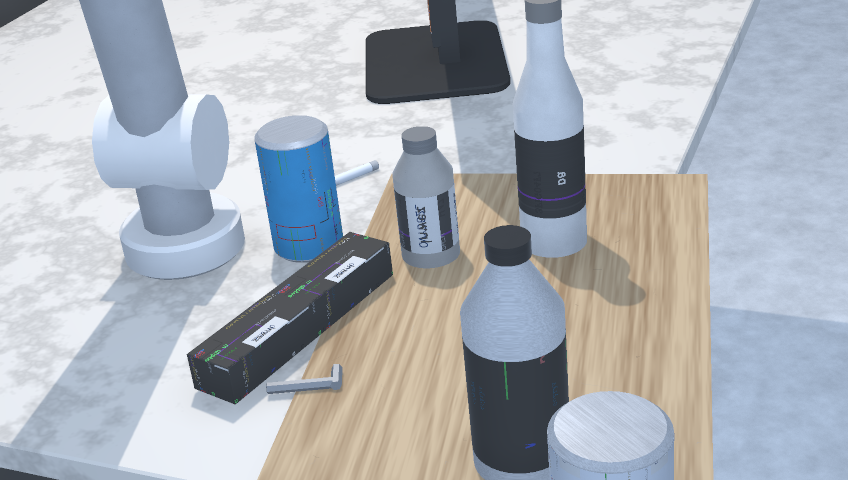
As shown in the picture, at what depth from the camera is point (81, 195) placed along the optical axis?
131.7 centimetres

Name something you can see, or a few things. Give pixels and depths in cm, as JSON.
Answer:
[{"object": "bottle", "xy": [513, 359], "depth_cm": 80.3}, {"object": "box", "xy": [289, 317], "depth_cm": 100.7}]

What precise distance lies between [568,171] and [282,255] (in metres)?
0.276

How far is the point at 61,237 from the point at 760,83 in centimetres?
251.1

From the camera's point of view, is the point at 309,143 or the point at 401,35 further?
the point at 401,35

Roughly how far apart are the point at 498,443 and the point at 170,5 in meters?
1.173

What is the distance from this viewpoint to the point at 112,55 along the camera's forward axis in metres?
1.049

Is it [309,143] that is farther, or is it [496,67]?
[496,67]

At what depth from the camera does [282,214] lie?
112.8cm

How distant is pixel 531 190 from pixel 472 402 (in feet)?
0.969

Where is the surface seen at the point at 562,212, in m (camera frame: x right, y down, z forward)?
(0.121, -0.024, 1.094)

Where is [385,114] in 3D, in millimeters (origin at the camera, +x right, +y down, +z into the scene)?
(-44, -142, 1424)

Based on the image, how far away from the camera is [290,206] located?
1121 mm

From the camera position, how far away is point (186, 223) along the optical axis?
1.147 meters

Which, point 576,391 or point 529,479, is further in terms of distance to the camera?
point 576,391

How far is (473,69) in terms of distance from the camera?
58.60 inches

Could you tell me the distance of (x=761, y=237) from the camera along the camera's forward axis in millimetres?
2688

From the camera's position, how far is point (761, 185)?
288.5cm
